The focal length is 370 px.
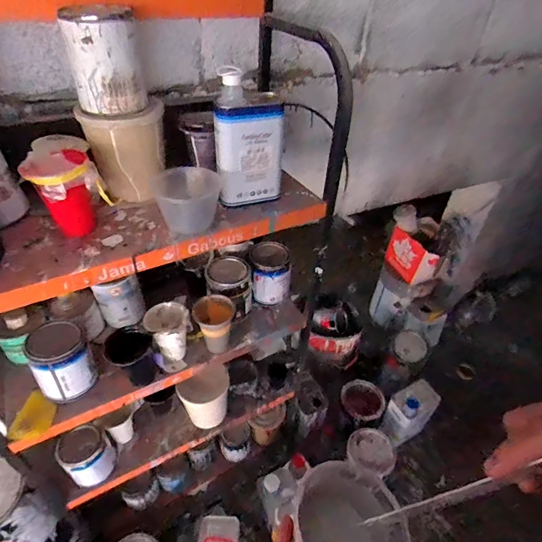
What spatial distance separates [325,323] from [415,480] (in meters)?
0.64

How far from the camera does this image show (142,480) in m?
1.13

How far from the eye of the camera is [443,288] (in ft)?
5.80

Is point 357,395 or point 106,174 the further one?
point 357,395

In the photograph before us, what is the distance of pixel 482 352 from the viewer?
1.72 meters

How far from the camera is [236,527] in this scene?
995mm

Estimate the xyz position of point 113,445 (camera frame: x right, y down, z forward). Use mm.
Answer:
(-413, 455, 962)

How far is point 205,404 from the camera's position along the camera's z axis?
94.8cm

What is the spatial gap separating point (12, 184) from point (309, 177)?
2.243ft

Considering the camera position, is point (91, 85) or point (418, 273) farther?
point (418, 273)

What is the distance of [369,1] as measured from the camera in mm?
811

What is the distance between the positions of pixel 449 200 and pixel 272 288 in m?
1.05

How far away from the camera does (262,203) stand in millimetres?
679

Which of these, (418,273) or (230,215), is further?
(418,273)

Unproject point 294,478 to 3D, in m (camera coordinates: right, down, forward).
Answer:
(0.074, 0.639, 1.135)

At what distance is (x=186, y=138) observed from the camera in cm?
66.0

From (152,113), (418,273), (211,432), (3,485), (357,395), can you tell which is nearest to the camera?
(152,113)

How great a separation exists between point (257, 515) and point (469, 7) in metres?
1.66

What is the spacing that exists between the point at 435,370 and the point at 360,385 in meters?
0.34

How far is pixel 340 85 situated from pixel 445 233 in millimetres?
1186

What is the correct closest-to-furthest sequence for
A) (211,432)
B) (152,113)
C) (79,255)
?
1. (79,255)
2. (152,113)
3. (211,432)

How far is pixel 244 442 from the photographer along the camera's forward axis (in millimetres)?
1247

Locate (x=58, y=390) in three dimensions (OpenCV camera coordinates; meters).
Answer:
(-0.404, 0.229, 0.702)
